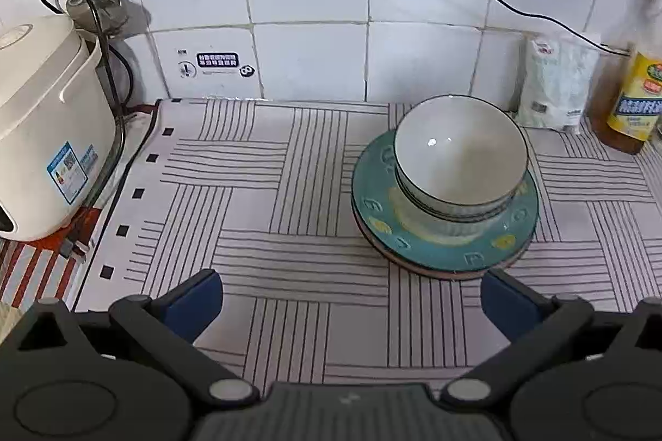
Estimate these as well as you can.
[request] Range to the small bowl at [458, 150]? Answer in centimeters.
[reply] 37.4 centimeters
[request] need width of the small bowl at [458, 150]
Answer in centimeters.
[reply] 11.8 centimeters
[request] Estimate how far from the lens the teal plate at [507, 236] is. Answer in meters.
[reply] 0.390 meters
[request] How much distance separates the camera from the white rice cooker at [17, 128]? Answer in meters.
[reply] 0.318 meters
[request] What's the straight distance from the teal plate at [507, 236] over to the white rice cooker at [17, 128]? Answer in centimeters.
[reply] 51.8 centimeters
